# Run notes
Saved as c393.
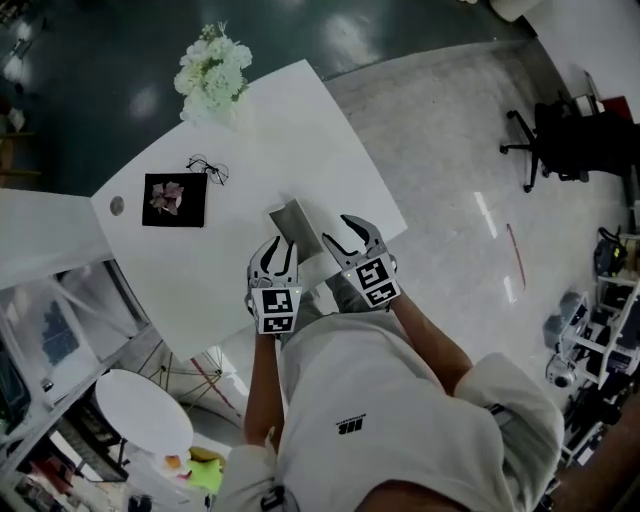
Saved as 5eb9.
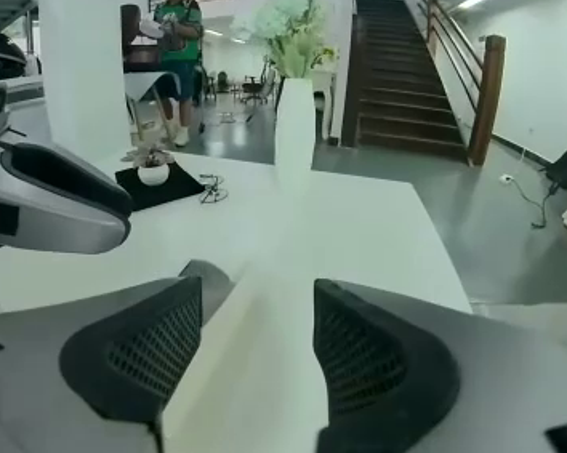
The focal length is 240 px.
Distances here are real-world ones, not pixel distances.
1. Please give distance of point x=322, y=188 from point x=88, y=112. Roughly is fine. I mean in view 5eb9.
90 cm
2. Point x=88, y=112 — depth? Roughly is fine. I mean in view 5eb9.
68 cm
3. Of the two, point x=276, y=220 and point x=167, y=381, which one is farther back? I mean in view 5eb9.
point x=276, y=220
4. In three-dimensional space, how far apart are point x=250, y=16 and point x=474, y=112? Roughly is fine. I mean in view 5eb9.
295 cm
